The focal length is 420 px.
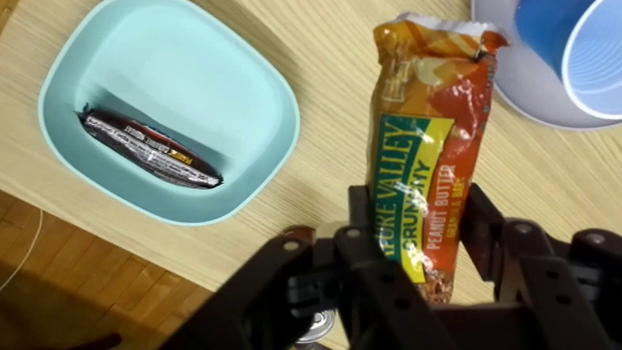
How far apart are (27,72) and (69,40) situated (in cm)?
7.2

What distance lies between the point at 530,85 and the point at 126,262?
1.30m

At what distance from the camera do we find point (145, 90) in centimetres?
36.8

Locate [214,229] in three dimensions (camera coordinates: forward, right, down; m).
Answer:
(0.447, -0.100, 0.057)

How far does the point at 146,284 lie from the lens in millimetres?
1405

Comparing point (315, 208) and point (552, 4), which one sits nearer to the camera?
point (552, 4)

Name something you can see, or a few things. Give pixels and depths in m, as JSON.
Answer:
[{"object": "granola bar", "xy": [425, 137], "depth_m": 0.135}, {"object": "teal dish", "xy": [183, 72], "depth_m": 0.362}, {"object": "dark wrapped bar", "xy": [149, 151], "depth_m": 0.367}]

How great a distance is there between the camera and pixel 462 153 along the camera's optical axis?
13.7 cm

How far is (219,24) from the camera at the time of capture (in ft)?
1.04

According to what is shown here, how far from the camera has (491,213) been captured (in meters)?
0.14

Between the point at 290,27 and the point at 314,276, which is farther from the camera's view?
the point at 290,27

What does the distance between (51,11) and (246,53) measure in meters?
0.15

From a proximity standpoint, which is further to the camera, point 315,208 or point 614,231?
point 614,231

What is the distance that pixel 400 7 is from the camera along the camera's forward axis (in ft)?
1.12

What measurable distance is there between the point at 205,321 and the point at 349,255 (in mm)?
40

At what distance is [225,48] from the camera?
1.158ft

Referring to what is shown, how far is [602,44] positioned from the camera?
29.7 cm

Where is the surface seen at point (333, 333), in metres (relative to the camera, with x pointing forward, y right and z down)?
(0.533, 0.029, 0.199)
